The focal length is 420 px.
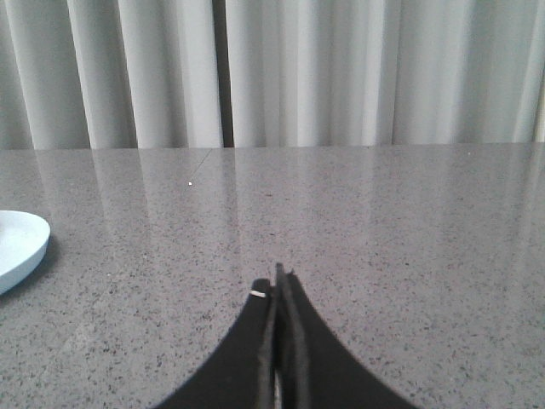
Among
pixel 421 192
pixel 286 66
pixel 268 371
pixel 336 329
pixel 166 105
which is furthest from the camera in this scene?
pixel 166 105

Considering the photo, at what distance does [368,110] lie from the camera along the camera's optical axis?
708 mm

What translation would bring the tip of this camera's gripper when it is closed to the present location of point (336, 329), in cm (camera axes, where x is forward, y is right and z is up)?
(15.4, 4.0, -5.4)

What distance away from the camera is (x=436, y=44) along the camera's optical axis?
0.68 meters

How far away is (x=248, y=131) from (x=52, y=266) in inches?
17.60

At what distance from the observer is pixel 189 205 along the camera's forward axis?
48.1 cm

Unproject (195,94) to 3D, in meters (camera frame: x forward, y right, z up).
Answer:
(0.731, -0.129, 0.175)

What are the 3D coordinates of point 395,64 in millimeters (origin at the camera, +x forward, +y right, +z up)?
(694, 207, 214)

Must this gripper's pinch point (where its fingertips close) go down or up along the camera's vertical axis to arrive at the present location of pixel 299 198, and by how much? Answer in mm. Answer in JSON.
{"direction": "up", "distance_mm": 28}

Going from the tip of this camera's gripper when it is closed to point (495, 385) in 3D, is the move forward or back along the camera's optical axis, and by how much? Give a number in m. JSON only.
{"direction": "forward", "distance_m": 0.108}

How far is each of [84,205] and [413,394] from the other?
0.41 m

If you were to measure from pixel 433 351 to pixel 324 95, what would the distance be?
533mm

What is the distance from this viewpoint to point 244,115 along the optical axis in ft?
2.41

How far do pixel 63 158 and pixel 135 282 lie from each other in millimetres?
464

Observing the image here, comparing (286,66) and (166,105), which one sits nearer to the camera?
(286,66)

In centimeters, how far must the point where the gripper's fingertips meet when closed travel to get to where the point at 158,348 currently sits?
17.0

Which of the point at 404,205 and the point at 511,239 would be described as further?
the point at 404,205

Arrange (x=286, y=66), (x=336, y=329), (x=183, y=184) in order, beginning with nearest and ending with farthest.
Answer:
(x=336, y=329), (x=183, y=184), (x=286, y=66)

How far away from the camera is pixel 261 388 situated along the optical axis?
0.217ft

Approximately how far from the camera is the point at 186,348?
0.843 feet

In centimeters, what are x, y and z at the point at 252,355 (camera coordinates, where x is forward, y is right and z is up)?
(7.6, -0.3, -2.9)

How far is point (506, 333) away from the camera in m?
0.26

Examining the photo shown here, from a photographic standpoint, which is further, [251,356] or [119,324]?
[119,324]

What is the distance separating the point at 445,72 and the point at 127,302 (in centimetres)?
61.6

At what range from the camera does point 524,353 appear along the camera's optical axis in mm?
246

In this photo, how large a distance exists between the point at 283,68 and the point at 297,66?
28 mm

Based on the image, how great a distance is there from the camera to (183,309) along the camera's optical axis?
29.5cm
